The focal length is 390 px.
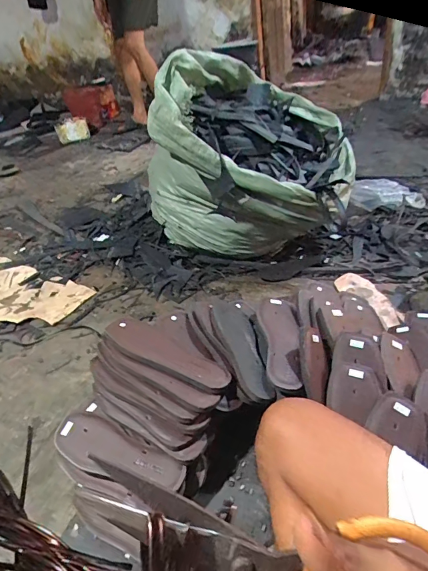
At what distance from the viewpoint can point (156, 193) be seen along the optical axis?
115.3 cm

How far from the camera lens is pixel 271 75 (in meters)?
2.437

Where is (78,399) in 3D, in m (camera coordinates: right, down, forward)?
(-0.305, 0.255, 0.875)

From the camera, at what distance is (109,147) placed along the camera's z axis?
2090 millimetres

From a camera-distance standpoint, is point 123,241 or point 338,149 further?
point 123,241

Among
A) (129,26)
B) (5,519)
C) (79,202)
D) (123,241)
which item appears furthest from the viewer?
(129,26)

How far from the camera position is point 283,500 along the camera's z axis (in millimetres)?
478

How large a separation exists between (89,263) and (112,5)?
1414mm

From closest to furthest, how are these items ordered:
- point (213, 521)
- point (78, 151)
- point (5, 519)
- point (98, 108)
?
point (213, 521), point (5, 519), point (78, 151), point (98, 108)

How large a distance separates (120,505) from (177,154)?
0.765 meters

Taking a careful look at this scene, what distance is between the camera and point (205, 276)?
1153 millimetres

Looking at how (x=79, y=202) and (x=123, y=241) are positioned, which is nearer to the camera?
(x=123, y=241)

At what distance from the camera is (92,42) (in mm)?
2231

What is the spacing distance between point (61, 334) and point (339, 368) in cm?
71.9

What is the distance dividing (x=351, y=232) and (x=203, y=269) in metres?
0.535

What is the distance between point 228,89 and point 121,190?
2.486 ft

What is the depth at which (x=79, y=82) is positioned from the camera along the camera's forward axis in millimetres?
2374

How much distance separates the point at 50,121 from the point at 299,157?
74.45 inches

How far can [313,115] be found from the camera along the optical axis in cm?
112.5

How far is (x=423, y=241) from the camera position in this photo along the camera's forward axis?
121.8cm

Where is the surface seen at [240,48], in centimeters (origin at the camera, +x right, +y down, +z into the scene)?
(13.9, -125.2, 205.8)

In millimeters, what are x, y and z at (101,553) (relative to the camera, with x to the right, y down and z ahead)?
(-176, 419, 610)

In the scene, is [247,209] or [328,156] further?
[328,156]
